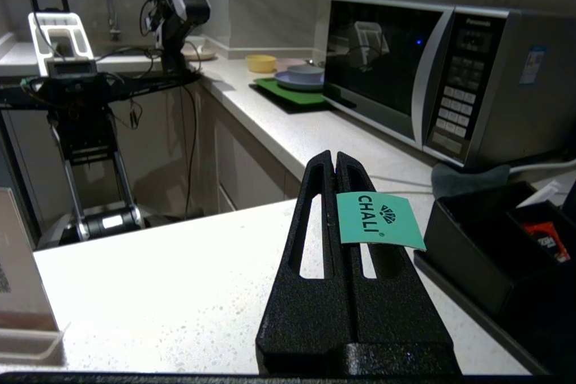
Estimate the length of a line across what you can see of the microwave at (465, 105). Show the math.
Real size ~ 25.4 cm
Edge pixels: (460, 167), (473, 7)
Apparent size = sqrt((473 - 460)**2 + (167 - 7)**2) = 161 px
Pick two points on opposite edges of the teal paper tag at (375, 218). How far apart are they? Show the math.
Real size ~ 2.0 cm
Edge pixels: (338, 215), (416, 223)
Apparent size = sqrt((416 - 338)**2 + (223 - 215)**2) = 78 px
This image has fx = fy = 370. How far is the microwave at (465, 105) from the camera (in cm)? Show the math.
Depth = focal length * real size / apparent size = 370 * 25.4 / 161 = 58.4 cm
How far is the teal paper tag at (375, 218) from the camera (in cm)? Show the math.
Depth = focal length * real size / apparent size = 370 * 2.0 / 78 = 9.5 cm
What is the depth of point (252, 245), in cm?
46.8
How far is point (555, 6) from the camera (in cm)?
76.1
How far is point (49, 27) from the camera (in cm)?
98.9
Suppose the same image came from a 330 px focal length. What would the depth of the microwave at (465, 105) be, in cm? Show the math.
Depth = focal length * real size / apparent size = 330 * 25.4 / 161 = 52.1 cm
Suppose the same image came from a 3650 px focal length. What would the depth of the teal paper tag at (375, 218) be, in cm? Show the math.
Depth = focal length * real size / apparent size = 3650 * 2.0 / 78 = 93.6 cm
